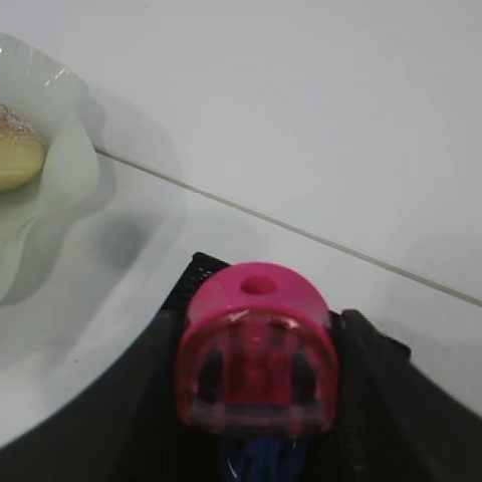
Query: For a two-finger grasp, how wide is the pink pencil sharpener located at column 257, row 351?
Result: around 3.2 centimetres
